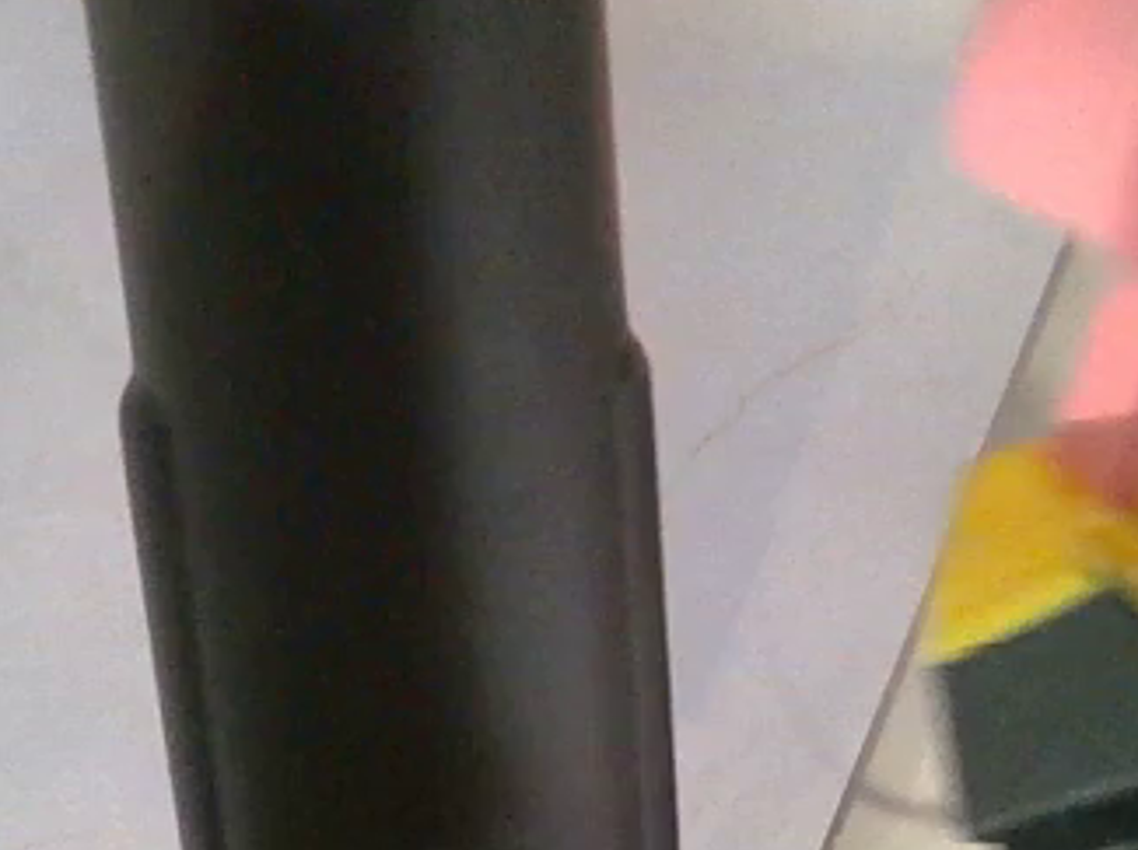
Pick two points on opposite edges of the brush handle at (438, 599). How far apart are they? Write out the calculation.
Physical size ≈ 2.4 cm
Edge pixels: (151, 628), (659, 577)
Apparent size = √((659 − 151)² + (628 − 577)²) = 511 px
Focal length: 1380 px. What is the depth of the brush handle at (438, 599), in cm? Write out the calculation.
Distance from the camera = focal length × physical size / apparent size = 1380 × 2.4 / 511 = 6.5 cm
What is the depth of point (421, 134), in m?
0.054
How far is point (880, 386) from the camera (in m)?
0.576
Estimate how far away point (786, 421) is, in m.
0.520
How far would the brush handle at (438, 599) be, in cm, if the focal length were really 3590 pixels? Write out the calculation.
Distance from the camera = focal length × physical size / apparent size = 3590 × 2.4 / 511 = 16.9 cm
